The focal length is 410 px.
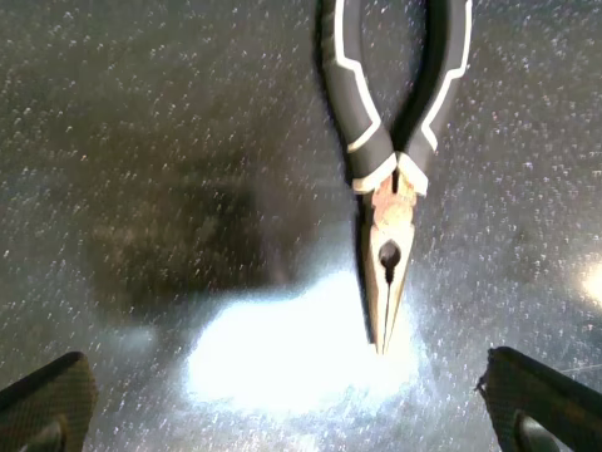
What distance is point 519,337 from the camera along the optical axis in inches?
7.55

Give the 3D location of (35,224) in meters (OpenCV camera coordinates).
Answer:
(-0.097, -0.001, 0.143)

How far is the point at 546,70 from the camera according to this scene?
181 millimetres

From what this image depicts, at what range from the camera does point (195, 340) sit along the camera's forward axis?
0.16 metres

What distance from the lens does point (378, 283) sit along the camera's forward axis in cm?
16.1

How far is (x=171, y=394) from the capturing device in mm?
159

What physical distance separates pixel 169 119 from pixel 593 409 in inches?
5.69

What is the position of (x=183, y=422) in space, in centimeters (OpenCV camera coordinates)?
(-4.7, 7.9, 16.1)

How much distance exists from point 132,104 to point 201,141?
28 mm

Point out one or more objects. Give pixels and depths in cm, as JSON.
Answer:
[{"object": "pliers", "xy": [390, 150], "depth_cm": 15.6}]

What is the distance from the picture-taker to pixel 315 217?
0.17m

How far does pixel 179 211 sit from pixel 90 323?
5.4 centimetres

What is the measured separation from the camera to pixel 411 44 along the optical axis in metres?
0.17

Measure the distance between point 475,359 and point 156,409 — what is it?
0.459 ft

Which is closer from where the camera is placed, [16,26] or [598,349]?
[16,26]

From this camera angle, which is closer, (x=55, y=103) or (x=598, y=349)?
(x=55, y=103)

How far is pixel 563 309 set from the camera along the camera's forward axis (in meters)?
0.20
